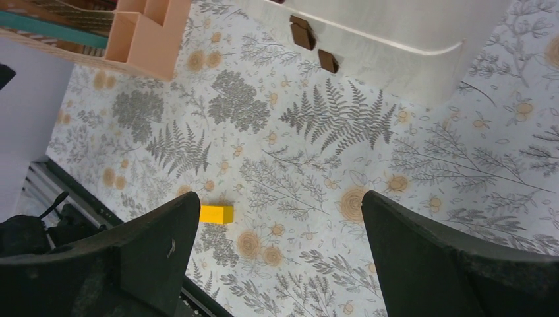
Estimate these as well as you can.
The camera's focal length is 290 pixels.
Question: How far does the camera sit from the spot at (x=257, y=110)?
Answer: 437 mm

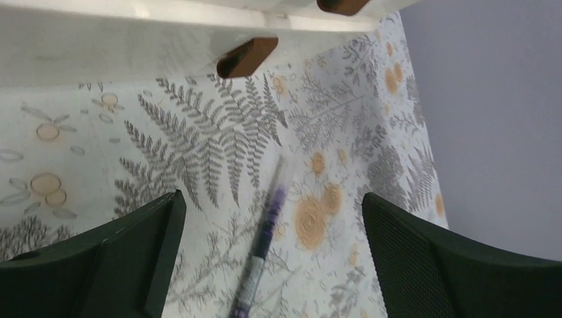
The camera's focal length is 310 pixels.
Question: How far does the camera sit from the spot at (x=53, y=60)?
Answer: 116 mm

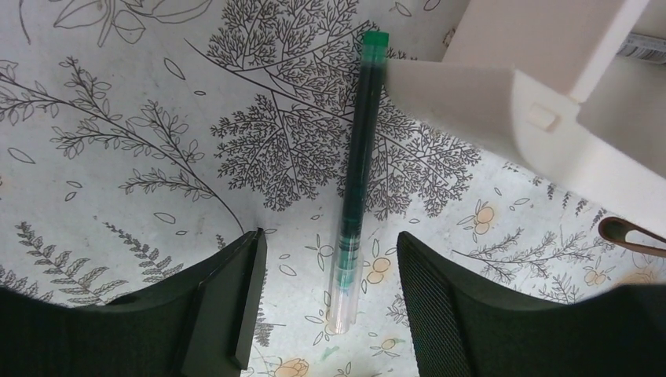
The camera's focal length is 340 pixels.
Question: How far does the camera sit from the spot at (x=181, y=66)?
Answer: 119 mm

